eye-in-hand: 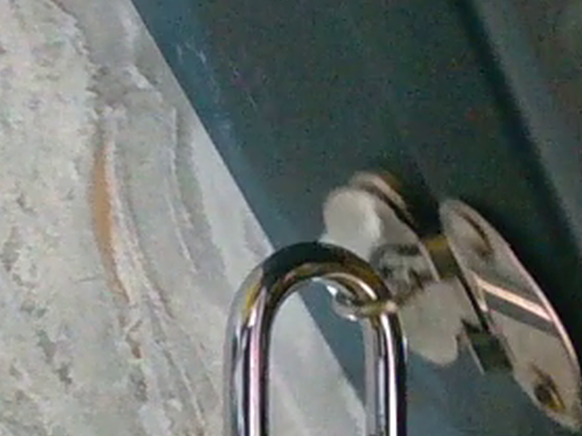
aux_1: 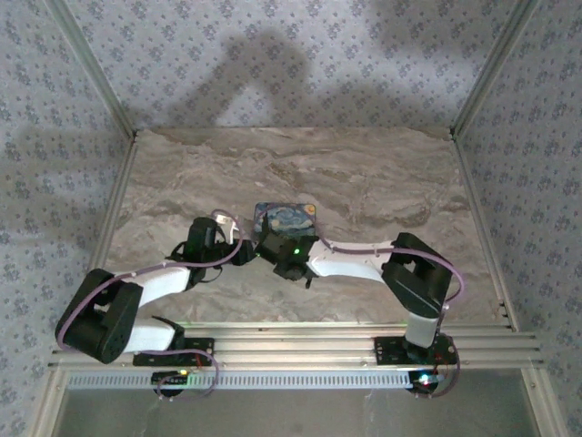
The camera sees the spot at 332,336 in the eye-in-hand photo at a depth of 12.9 centimeters.
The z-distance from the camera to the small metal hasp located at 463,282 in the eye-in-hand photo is 7.4 centimeters.
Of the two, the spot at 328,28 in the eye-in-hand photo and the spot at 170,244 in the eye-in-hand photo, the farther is the spot at 170,244 in the eye-in-hand photo.
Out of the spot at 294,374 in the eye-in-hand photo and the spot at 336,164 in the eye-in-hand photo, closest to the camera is the spot at 336,164 in the eye-in-hand photo.
